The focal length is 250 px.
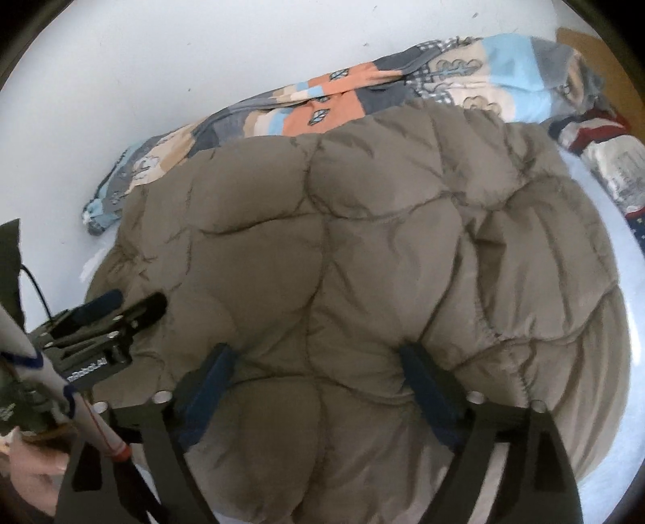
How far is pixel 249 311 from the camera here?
0.391 feet

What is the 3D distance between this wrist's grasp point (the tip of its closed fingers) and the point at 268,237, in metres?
0.07

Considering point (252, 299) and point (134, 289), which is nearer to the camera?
point (252, 299)

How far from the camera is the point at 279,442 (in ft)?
0.28

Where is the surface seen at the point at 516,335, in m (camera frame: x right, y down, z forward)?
(0.095, 0.029, 0.089)

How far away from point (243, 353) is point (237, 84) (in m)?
1.02

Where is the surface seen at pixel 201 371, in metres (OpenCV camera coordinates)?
(-0.045, 0.037, 0.082)

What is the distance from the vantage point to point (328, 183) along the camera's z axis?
0.477 feet

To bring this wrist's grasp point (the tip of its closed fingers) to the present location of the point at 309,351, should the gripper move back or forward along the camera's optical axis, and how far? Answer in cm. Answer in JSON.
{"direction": "back", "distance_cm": 2.1}

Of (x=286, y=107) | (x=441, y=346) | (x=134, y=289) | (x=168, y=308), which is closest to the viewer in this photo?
(x=441, y=346)

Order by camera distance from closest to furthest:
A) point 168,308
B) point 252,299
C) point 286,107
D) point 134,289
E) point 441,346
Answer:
point 441,346, point 252,299, point 168,308, point 134,289, point 286,107

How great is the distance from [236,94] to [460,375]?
3.536ft

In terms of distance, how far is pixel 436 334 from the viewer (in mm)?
101

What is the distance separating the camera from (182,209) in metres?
0.16

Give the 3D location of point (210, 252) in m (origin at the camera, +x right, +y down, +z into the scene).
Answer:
(-0.066, -0.014, 0.140)

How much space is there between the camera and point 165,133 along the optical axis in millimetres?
862

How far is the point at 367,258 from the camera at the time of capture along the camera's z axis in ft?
0.39

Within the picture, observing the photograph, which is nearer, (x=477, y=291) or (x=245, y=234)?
(x=477, y=291)

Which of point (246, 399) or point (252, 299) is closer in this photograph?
point (246, 399)

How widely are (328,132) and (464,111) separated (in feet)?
0.34

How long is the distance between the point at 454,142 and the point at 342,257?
10.5cm

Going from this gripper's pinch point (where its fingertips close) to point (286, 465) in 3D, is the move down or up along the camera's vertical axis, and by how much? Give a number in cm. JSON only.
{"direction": "down", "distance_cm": 4.3}

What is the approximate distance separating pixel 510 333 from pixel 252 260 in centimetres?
13.9

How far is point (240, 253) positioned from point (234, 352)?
0.182 ft

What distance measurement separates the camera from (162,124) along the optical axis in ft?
2.71

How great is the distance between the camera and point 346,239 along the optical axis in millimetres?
131

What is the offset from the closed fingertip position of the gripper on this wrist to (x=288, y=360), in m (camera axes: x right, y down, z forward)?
(-0.015, 0.002, -0.021)
